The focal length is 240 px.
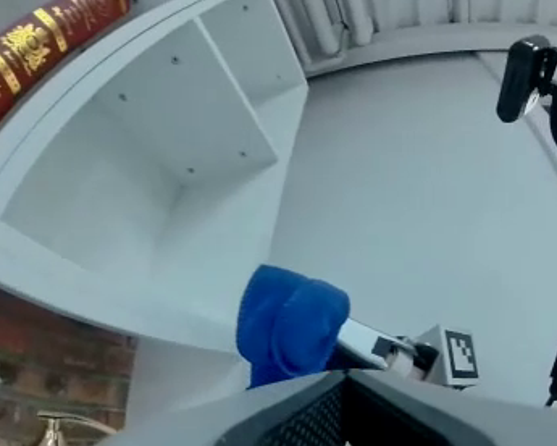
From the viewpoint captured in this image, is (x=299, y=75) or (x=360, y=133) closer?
(x=299, y=75)

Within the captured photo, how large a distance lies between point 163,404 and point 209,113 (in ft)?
1.47

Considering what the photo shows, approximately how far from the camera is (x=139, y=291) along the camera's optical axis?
1.417 feet

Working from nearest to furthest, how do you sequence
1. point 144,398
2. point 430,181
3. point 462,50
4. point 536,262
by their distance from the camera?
point 144,398 < point 536,262 < point 430,181 < point 462,50

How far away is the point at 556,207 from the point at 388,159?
22.84 inches

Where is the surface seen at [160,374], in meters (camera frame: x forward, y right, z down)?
(0.339, -0.196, 0.227)

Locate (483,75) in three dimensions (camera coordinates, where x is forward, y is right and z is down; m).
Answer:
(0.850, 0.945, -0.781)

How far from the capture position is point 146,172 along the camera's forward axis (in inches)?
18.73

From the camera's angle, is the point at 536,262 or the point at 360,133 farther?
the point at 360,133

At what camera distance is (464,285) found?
1.566 feet

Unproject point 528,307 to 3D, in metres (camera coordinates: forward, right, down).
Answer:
(0.363, 0.584, 0.192)

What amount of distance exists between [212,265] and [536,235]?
0.79 metres

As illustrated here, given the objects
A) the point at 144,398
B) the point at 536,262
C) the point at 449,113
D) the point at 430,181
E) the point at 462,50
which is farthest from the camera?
the point at 462,50

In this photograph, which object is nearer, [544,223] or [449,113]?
[544,223]

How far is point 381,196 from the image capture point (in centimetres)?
73.7

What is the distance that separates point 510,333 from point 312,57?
1374 millimetres

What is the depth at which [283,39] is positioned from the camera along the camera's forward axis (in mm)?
528

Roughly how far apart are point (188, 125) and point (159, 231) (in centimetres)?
21.4

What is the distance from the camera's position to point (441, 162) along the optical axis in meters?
0.70

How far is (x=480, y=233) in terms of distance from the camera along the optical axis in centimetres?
51.9

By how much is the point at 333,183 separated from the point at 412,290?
47.3 centimetres

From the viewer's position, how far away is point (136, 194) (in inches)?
17.84

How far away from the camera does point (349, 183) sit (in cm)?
82.9
